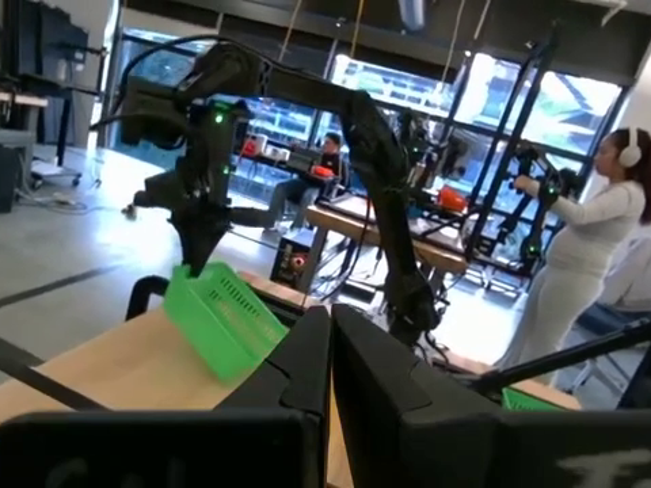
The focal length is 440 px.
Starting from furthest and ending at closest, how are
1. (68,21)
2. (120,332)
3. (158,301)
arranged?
(68,21) → (158,301) → (120,332)

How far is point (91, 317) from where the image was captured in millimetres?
2233

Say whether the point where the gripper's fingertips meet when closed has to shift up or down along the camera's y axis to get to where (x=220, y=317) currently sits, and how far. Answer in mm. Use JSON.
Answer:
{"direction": "down", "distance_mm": 90}

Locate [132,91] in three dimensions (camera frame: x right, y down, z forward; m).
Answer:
(-0.213, -0.168, 0.467)

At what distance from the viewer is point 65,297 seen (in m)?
2.33

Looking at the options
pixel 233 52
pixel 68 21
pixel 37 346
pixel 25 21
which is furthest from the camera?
pixel 68 21

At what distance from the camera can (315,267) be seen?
7.005ft

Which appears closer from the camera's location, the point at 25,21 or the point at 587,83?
the point at 25,21

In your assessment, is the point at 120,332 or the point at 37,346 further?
the point at 37,346

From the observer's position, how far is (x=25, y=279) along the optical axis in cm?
236.9

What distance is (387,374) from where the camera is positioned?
0.07 meters

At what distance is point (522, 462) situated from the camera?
0.04 metres

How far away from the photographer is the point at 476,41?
453.4 cm

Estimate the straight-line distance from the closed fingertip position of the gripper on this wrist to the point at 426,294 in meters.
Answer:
0.67

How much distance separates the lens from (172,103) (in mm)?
484

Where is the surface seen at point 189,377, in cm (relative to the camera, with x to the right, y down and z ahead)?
(-16.3, 15.9, 50.9)

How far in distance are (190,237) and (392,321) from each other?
40.8cm

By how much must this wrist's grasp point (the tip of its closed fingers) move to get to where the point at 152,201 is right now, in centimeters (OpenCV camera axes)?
(-20.2, -7.0, 38.5)

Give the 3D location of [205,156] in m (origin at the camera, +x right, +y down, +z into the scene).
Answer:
(-0.139, -0.101, 0.499)

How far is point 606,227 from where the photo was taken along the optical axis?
2101mm

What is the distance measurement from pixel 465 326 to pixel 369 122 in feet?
10.75

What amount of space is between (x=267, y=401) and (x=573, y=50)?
539.0 centimetres

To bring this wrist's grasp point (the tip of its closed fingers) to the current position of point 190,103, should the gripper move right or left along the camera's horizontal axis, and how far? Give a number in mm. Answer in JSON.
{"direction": "left", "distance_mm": 155}

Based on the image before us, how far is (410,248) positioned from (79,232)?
3295mm

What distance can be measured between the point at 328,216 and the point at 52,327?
1.46 m

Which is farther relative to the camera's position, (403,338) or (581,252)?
(581,252)

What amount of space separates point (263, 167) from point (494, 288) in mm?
2829
